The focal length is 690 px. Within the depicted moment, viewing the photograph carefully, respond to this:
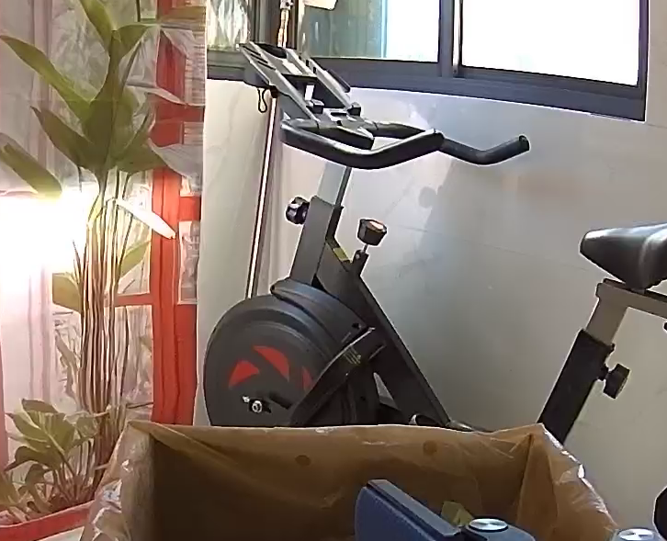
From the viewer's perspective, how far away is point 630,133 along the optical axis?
122.3 centimetres

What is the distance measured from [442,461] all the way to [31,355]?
71.8 cm

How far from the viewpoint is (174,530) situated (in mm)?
460

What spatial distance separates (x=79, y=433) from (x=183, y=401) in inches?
8.74

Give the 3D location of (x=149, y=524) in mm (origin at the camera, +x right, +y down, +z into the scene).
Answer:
(-118, 169, 423)

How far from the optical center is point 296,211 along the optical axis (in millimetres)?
1390

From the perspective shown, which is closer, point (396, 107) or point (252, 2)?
point (396, 107)

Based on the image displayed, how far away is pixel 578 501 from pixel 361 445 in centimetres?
15.6

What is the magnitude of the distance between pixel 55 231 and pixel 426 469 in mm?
703

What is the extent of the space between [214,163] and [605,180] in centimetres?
89.0

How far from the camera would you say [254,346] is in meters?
1.481

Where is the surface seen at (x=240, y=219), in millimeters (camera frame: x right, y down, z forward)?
(-230, -126, 1699)

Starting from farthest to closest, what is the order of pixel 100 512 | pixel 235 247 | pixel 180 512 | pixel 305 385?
pixel 235 247, pixel 305 385, pixel 180 512, pixel 100 512

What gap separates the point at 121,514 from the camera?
0.342m

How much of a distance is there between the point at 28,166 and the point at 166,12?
343 mm

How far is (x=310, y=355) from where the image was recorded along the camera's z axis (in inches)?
54.49

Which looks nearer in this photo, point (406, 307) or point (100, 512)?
point (100, 512)

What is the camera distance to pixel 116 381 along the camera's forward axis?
1101 millimetres

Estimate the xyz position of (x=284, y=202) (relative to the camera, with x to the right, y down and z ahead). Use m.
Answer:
(-0.121, -0.171, 1.731)

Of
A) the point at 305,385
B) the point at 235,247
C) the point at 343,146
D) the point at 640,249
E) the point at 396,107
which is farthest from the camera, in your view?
the point at 235,247

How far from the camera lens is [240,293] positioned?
67.59 inches

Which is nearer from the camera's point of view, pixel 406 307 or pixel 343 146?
pixel 343 146

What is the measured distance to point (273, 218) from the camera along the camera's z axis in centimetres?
173.2
